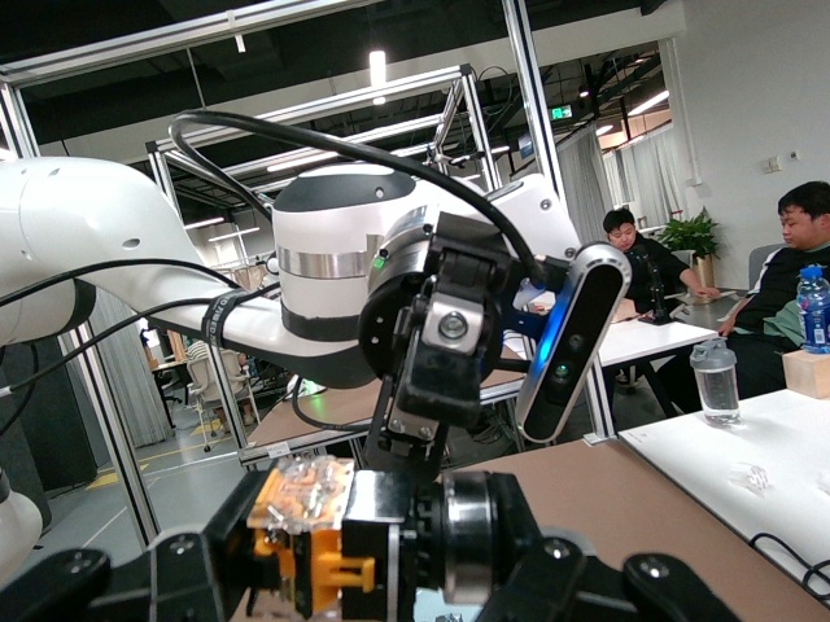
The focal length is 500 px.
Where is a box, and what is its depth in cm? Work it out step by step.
Location: (806, 369)
Edge pixels: (806, 353), (806, 394)
Apparent size = 394 - 353 = 41 px
Actual size ≈ 10.2 cm
Distance = focal length * actual size / apparent size = 500 * 10.2 / 41 = 124.4 cm
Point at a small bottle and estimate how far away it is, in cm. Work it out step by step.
Location: (713, 362)
Edge pixels: (708, 341), (729, 422)
Apparent size = sqrt((729 - 708)^2 + (422 - 341)^2) = 84 px
Actual size ≈ 19.8 cm
Distance = focal length * actual size / apparent size = 500 * 19.8 / 84 = 117.9 cm
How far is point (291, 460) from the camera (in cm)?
14.9
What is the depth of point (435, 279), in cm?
23.1
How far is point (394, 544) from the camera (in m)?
0.125
